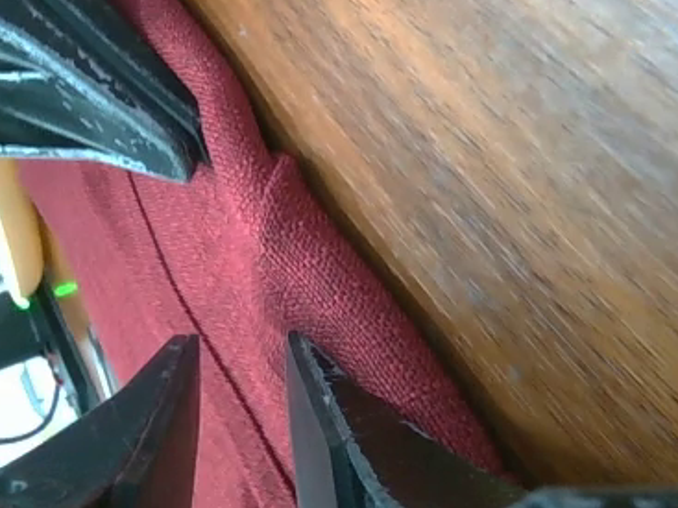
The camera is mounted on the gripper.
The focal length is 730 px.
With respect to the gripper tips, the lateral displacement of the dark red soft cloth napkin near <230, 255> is 0.3 cm left.
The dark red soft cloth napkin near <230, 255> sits 15.8 cm from the camera.
